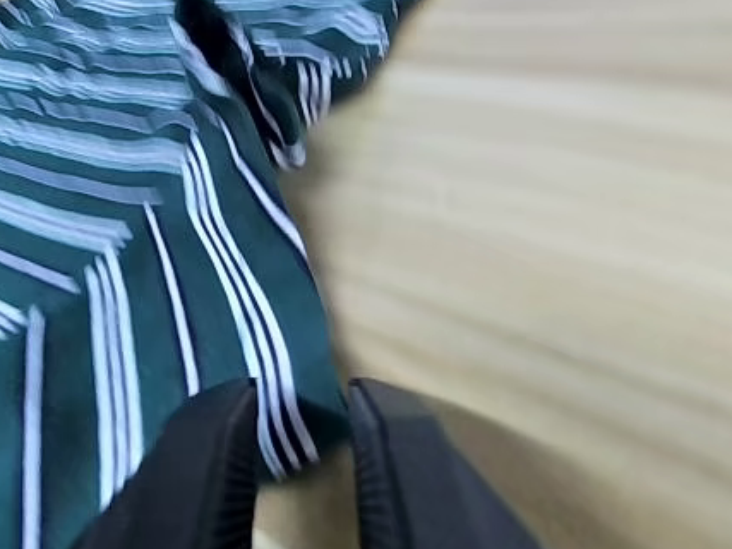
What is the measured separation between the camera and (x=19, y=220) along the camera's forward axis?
0.611 feet

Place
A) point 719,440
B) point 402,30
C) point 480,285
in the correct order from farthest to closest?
point 402,30, point 480,285, point 719,440

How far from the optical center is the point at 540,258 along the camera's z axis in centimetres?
13.0

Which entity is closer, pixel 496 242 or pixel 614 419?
pixel 614 419

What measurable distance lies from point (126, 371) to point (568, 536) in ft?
0.34

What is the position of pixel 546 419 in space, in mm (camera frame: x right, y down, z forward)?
(36, 29, 107)

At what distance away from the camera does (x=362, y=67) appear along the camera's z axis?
0.634 feet

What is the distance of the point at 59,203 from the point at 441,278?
145mm

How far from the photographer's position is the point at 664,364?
10.8cm

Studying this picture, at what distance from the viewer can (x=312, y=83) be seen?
0.18m

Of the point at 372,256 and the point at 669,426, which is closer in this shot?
the point at 669,426

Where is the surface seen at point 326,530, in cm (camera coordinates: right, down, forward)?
(-0.7, 4.9, 9.5)

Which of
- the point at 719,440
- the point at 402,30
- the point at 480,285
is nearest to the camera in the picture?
the point at 719,440

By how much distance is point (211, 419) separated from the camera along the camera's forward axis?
8.1cm

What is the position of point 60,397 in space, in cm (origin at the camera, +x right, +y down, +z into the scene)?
(-7.8, 3.1, 12.3)

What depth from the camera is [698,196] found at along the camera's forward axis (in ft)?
0.43

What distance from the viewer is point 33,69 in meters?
0.27

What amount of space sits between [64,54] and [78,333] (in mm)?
202

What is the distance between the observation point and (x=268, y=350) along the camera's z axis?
11.7cm

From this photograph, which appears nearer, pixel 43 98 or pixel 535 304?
pixel 535 304

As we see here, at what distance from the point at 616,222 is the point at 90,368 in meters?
0.13

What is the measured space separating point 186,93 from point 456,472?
0.19 meters

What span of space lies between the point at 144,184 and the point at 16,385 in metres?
0.08
